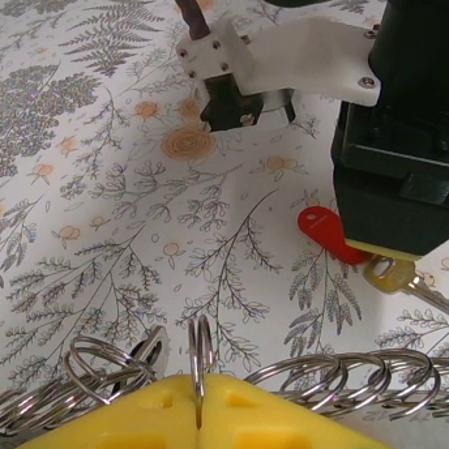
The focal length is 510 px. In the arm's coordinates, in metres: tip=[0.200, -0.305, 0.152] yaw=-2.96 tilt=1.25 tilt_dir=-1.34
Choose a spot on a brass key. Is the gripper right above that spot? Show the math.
Brass key: at (402, 279)
Where the gripper would land: below the picture
Offset right in the picture ≈ 0.086 m
Offset up in the picture ≈ 0.115 m
Picture right, in the arm's axes = (cos(yaw), sin(yaw)) = (cos(-2.96), sin(-2.96)) = (-0.984, -0.181)
Picture up, in the arm's axes = (-sin(yaw), cos(yaw)) = (0.181, -0.984)
Move = offset right × picture right + offset up × picture up = 0.086 × (-0.984, -0.181) + 0.115 × (0.181, -0.984) = (-0.064, -0.129) m
Goal = tip + move = (0.200, -0.305) + (-0.064, -0.129) = (0.136, -0.434) m
Distance to move = √((-0.064)² + (-0.129)²) = 0.144 m
Lined up (within 0.02 m)? 0.144 ≥ 0.02, so no
